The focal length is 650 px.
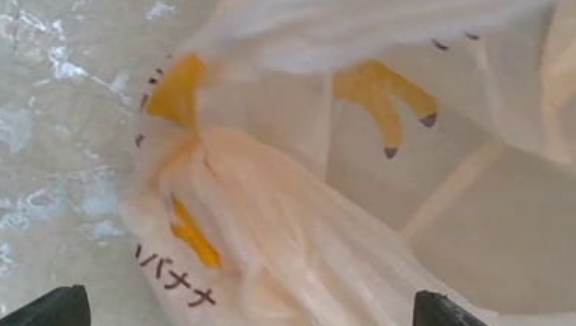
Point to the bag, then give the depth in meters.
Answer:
(569, 207), 0.350 meters

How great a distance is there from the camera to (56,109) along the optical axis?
28.7cm

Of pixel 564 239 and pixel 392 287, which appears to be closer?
pixel 392 287

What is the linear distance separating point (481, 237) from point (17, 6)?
25.2cm

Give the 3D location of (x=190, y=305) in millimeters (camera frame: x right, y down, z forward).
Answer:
(-36, 52, 235)

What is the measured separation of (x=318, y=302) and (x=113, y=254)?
0.112 m

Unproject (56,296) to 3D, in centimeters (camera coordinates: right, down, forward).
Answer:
(-4.8, 2.8, 13.3)

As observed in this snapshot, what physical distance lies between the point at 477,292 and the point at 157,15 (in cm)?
21.5

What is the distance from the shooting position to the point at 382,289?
0.765 ft

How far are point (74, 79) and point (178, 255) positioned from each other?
10.5 centimetres

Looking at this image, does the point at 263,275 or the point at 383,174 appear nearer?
the point at 263,275

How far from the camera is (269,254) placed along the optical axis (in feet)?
0.758

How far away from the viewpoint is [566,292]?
1.156 feet

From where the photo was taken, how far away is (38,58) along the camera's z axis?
0.934 feet

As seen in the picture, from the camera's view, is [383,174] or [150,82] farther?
[383,174]

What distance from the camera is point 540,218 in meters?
0.349

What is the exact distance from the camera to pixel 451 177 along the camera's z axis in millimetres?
336

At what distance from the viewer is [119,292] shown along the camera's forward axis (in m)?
0.299
